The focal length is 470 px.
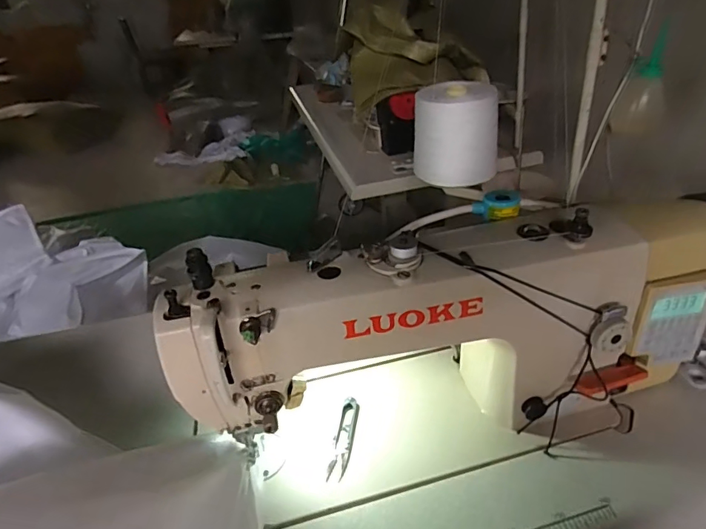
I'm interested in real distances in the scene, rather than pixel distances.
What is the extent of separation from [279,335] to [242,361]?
0.04m

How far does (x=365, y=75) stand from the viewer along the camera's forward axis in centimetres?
123.1

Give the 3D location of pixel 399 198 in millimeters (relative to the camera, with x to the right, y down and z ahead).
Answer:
(172, -242, 1717)

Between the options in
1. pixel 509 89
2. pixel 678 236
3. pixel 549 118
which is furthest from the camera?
pixel 509 89

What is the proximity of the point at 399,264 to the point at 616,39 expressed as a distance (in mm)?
536

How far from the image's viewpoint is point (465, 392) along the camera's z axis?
58.7 cm

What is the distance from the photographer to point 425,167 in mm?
897

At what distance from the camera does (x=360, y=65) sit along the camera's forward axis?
4.059 ft

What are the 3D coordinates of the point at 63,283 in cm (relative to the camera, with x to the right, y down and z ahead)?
(-75.2, 5.0, 128.2)

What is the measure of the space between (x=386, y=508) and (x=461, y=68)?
3.809ft

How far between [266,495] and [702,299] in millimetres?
485

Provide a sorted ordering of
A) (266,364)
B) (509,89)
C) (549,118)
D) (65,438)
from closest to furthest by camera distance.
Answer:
1. (266,364)
2. (65,438)
3. (549,118)
4. (509,89)

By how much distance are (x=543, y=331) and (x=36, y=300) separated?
4.402 ft

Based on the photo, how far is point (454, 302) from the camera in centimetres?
41.6

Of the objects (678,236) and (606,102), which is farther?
(606,102)

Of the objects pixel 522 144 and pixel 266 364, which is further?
pixel 522 144

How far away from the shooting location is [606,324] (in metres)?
0.44

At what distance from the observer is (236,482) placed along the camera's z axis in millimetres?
480

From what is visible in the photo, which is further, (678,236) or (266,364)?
(678,236)

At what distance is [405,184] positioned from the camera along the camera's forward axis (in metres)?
1.17

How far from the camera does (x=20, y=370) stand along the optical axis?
27.71 inches

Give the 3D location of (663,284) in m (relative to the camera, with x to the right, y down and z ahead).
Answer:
(0.309, 0.020, 0.452)

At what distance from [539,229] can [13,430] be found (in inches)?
23.52
